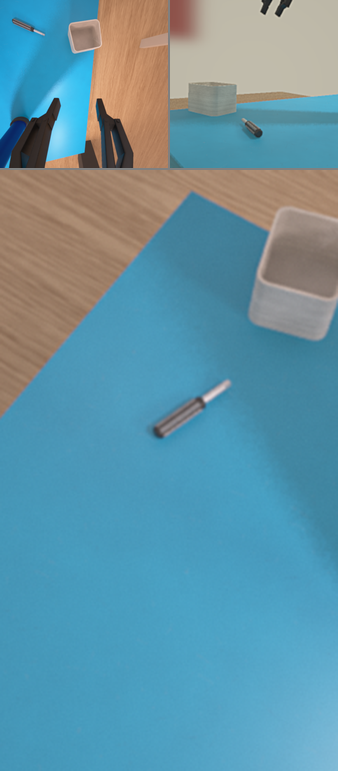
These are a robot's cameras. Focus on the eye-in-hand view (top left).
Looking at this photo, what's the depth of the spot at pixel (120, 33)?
approximately 107.7 cm
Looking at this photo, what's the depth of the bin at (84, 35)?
approximately 39.3 cm
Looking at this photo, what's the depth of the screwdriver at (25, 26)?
approximately 31.6 cm
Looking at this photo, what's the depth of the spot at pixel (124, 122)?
approximately 167.9 cm
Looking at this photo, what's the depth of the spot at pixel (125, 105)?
approximately 153.3 cm
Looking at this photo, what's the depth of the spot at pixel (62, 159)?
approximately 155.9 cm
